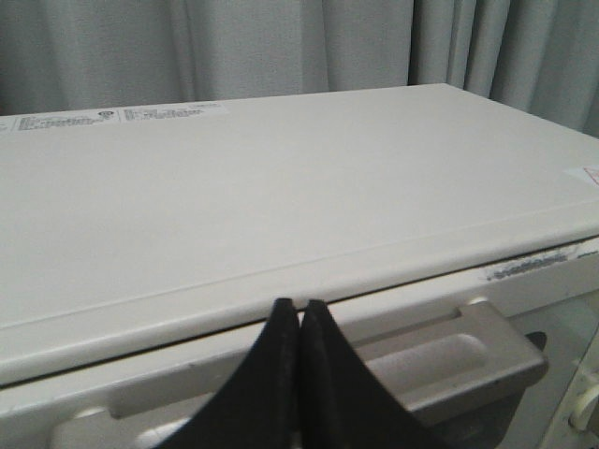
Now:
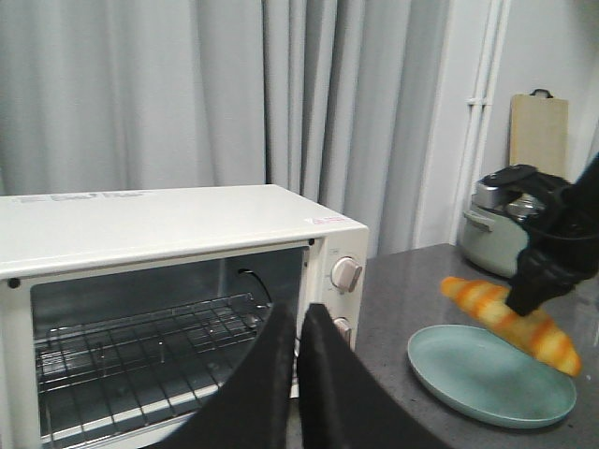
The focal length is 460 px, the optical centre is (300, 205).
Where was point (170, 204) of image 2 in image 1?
[254, 133]
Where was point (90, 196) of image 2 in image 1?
[97, 118]
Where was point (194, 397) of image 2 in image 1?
out of view
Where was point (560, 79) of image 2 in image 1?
out of view
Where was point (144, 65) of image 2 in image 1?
out of view
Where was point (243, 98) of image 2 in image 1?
out of view
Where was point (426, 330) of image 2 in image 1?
out of view
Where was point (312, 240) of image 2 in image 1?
out of view
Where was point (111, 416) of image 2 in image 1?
out of view
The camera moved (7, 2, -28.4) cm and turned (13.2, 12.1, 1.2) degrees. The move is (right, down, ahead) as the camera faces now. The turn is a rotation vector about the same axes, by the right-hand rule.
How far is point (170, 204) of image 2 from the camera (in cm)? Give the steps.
Same point in image 1: (254, 133)
Lens distortion: small
With the camera's turn undone = (254, 133) rotated by (-13.2, -12.1, -1.2) degrees = (152, 241)
Shift in y = 241 − 204 = 37 px
Pixels from centre = 241 − 205 = 36 px
Depth = (focal length × move down − pixels from centre × move ahead) / shift = (460 × 2 − 36 × (-28.4)) / 37 = (920 − (-1022.4)) / 37 = 1942.4 / 37 = 52.5 cm
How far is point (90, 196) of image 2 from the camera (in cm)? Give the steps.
Same point in image 1: (97, 118)
Lens distortion: small
With the camera's turn undone = (97, 118) rotated by (-13.2, -12.1, -1.2) degrees = (-29, 227)
Shift in x = -29 − 90 = -119 px
Pixels from centre = -29 − 300 = -329 px
Depth = (focal length × move right − pixels from centre × move ahead) / shift = (460 × 7 − (-329) × (-28.4)) / (-119) = (3220 − 9343.6) / (-119) = -6123.6 / (-119) = 51.5 cm
